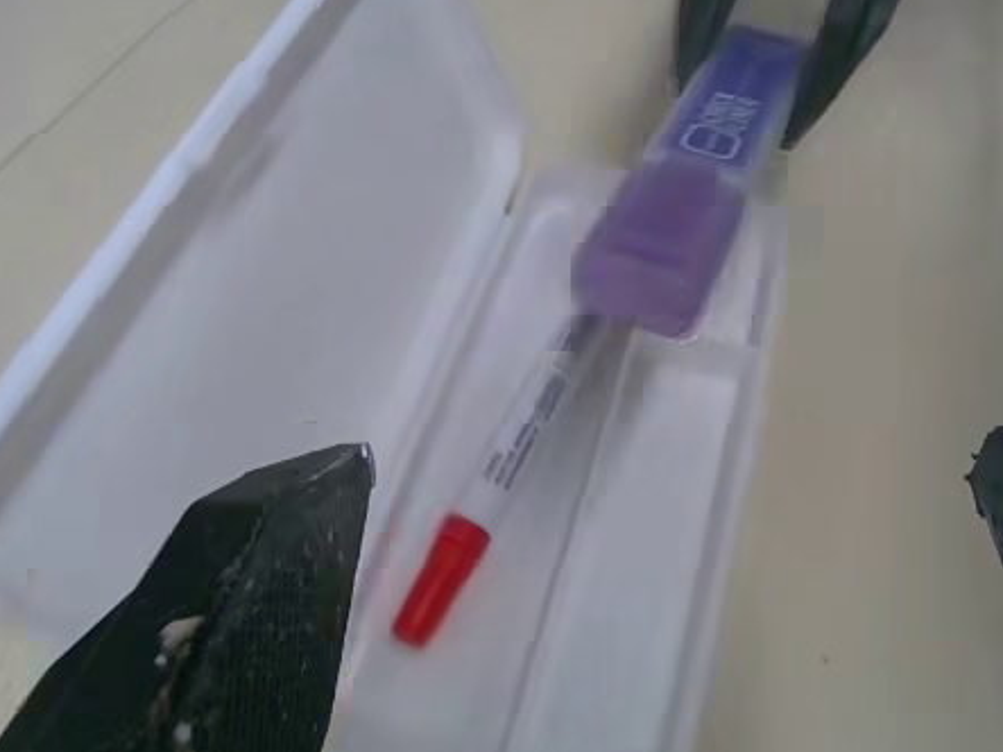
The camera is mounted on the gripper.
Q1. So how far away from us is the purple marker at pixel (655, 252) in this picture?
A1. 20.7 cm

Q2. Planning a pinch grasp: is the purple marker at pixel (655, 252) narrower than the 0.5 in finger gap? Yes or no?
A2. no

